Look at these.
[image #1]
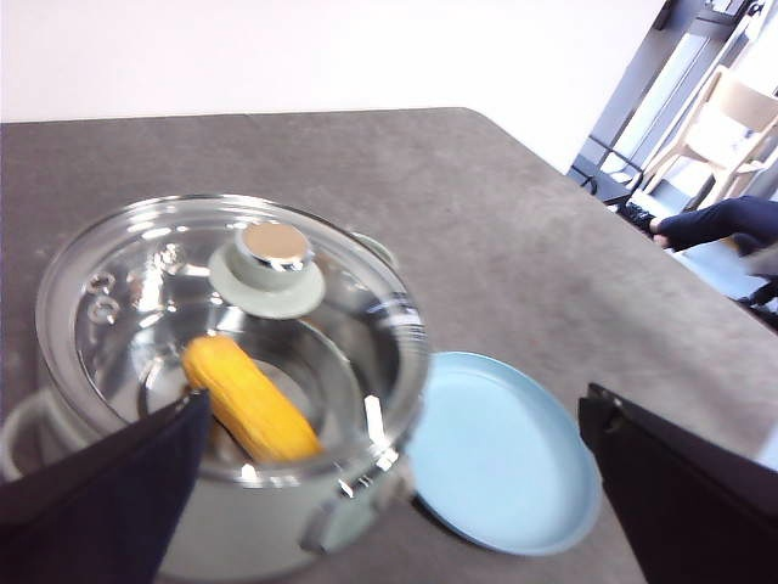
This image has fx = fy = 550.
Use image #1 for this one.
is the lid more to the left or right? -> left
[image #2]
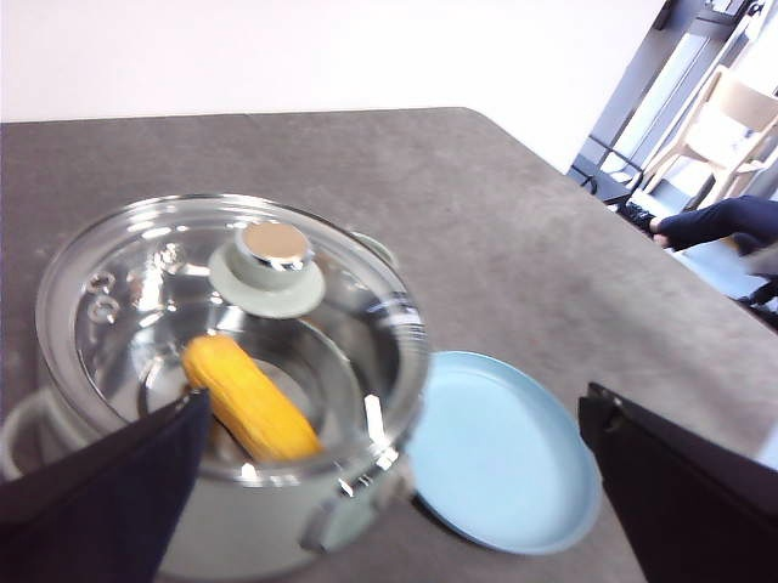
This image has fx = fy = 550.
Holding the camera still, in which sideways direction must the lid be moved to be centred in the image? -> right
